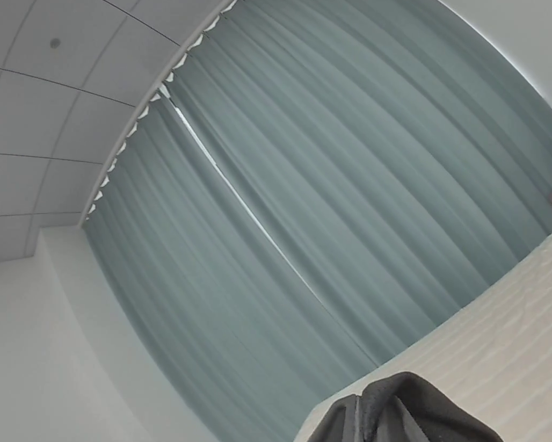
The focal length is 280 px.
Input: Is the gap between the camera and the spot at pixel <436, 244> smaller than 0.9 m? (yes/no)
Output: No.
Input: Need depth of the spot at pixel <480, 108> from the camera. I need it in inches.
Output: 45.2 in.
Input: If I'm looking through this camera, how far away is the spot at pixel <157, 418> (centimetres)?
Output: 191.5 cm.
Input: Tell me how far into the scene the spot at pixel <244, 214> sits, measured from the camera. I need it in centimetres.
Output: 178.9 cm.
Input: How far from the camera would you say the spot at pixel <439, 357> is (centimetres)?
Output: 74.2 cm.
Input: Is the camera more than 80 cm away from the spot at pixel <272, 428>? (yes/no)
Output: Yes.
